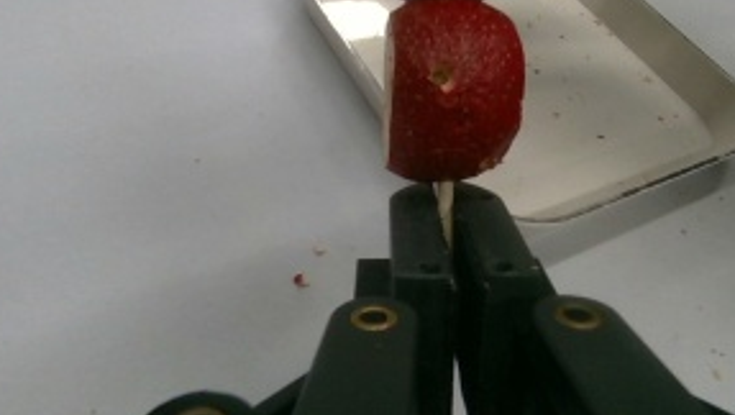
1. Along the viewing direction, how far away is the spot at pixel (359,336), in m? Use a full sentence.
By my estimate, the spot at pixel (359,336) is 0.067 metres from the camera.
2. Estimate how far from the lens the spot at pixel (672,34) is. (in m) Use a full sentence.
The distance between the camera and the spot at pixel (672,34) comes out to 0.233 metres.
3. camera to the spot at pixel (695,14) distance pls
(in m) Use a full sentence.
The spot at pixel (695,14) sits 0.288 metres from the camera.
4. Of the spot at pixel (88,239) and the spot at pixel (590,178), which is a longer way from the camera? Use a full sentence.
As for the spot at pixel (88,239) and the spot at pixel (590,178), the farther away is the spot at pixel (590,178).
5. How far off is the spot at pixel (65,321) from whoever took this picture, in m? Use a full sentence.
The depth of the spot at pixel (65,321) is 0.129 metres.
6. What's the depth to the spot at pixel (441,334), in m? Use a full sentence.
In this image, the depth of the spot at pixel (441,334) is roughly 0.077 metres.
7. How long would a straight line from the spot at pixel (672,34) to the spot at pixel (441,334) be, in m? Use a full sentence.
The real-world distance between the spot at pixel (672,34) and the spot at pixel (441,334) is approximately 0.218 metres.
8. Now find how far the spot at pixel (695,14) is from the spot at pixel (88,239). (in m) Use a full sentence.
A string stretched from the spot at pixel (88,239) to the spot at pixel (695,14) would measure 0.306 metres.
